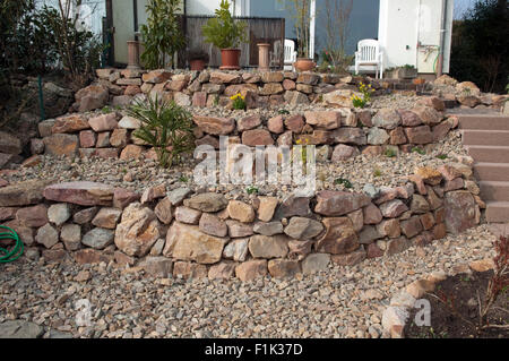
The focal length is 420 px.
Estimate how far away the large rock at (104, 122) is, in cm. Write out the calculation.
Endpoints: (88, 124), (117, 120)
Real size ≈ 32.2 cm
Size in the image = √((117 − 88)² + (124 − 120)²) = 29 px
Distance from the camera = focal length × real size ÷ size in the image = 420 × 32.2 ÷ 29 = 466.3 cm
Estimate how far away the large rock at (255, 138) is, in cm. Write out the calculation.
Endpoints: (241, 139), (272, 136)
Real size ≈ 33.6 cm
Size in the image = √((272 − 241)² + (139 − 136)²) = 31 px
Distance from the camera = focal length × real size ÷ size in the image = 420 × 33.6 ÷ 31 = 455.2 cm
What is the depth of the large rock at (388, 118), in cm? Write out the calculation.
Endpoints: (372, 119), (400, 119)
Real size ≈ 32.9 cm
Size in the image = 400 − 372 = 28 px
Distance from the camera = focal length × real size ÷ size in the image = 420 × 32.9 ÷ 28 = 493.5 cm
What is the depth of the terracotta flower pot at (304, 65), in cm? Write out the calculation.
Endpoints: (293, 65), (315, 64)
Real size ≈ 32.6 cm
Size in the image = √((315 − 293)² + (65 − 64)²) = 22 px
Distance from the camera = focal length × real size ÷ size in the image = 420 × 32.6 ÷ 22 = 622.4 cm
